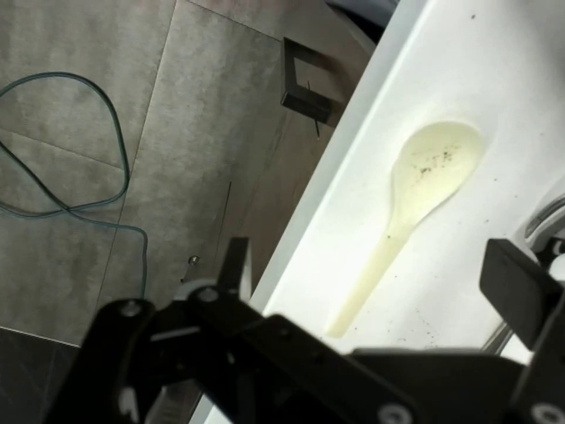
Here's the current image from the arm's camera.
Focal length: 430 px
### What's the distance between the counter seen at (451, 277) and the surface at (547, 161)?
7.7cm

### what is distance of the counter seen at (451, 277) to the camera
24.0cm

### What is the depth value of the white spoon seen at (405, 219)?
22.0cm

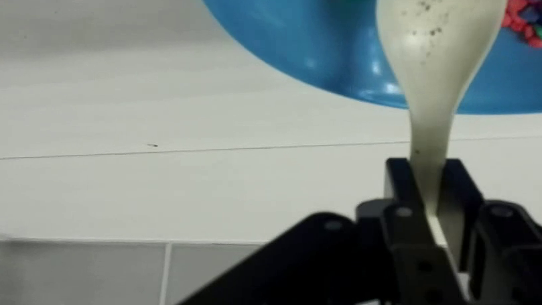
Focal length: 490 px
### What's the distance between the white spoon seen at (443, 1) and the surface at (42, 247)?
62.8cm

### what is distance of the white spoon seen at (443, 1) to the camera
13.4cm

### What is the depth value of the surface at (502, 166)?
44.2cm

